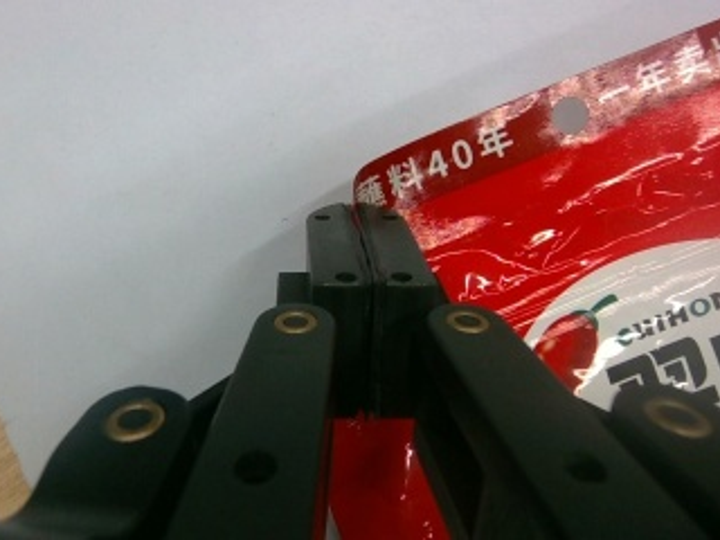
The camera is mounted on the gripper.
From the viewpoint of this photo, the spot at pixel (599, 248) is 0.105 m away.
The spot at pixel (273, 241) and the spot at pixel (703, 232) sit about 0.092 m from each other.
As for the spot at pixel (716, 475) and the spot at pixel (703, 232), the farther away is the spot at pixel (703, 232).
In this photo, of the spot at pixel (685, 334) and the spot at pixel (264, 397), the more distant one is the spot at pixel (685, 334).
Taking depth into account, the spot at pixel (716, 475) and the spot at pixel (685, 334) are 0.060 m apart.
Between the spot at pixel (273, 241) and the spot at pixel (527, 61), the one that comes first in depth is the spot at pixel (273, 241).
